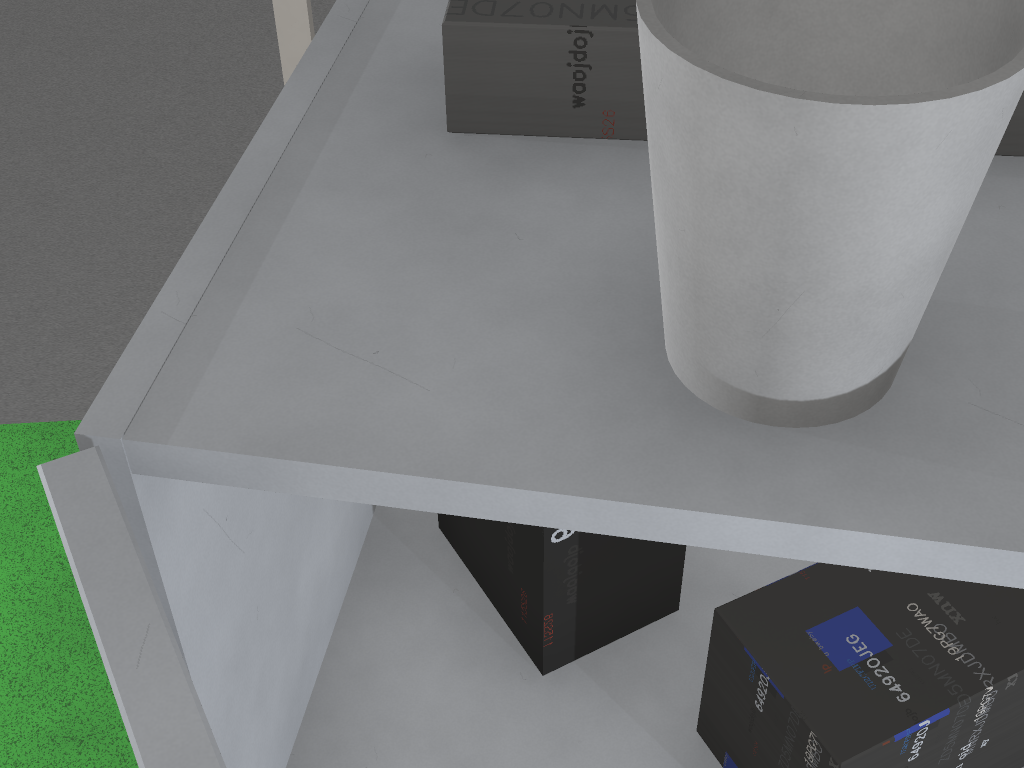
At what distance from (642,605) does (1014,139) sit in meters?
0.21

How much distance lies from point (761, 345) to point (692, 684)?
236 mm

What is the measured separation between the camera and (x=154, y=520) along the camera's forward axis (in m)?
0.32

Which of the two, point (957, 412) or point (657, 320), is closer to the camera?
point (957, 412)

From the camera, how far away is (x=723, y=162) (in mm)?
250

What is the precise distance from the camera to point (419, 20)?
0.45 m

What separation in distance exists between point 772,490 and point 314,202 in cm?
15.6

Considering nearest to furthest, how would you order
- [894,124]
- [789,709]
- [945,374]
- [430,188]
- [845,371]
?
[894,124]
[845,371]
[945,374]
[430,188]
[789,709]

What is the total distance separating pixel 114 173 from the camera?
2738 millimetres

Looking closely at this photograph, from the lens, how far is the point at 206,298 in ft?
1.10

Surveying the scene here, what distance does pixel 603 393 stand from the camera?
0.31m

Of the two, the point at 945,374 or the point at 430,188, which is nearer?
the point at 945,374

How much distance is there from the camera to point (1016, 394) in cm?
30.6

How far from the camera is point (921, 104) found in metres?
0.23

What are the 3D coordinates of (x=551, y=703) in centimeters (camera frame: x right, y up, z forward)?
(1.4, -11.6, 47.9)

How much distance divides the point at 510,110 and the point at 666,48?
14.3cm

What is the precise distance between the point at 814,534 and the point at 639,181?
0.13 m

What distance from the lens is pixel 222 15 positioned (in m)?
3.25

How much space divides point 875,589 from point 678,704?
0.09 metres

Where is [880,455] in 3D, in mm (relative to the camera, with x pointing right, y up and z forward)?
(81, -16, 292)

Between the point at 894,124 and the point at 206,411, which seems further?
the point at 206,411

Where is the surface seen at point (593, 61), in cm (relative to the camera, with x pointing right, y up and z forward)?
(2.3, 9.1, 37.2)

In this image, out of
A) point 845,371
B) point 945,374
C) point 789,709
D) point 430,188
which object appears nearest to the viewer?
point 845,371
